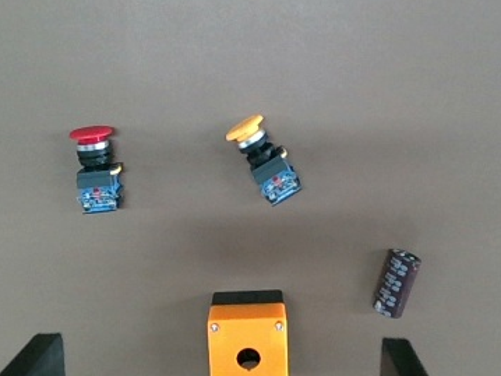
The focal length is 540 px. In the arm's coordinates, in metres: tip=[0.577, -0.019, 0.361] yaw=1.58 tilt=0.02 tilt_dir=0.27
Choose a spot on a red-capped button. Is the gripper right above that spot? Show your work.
Red-capped button: pixel (87, 134)
Spot straight below the gripper: (245, 164)
Error right in the picture ≈ -0.145 m
Error up in the picture ≈ 0.033 m
Picture right, in the arm's axes = (cos(yaw), sin(yaw)) = (cos(1.58), sin(1.58)) = (-0.009, 1.000)
Picture up, in the arm's axes = (-sin(yaw), cos(yaw)) = (-1.000, -0.009)
Move = error right × picture right + error up × picture up = -0.145 × (-0.009, 1.000) + 0.033 × (-1.000, -0.009) = (-0.032, -0.145) m
New position = tip + move = (0.577, -0.019) + (-0.032, -0.145) = (0.545, -0.164) m
Distance to move = √((-0.032)² + (-0.145)²) = 0.148 m
Lined up (within 0.02 m)? 0.148 ≥ 0.02, so no
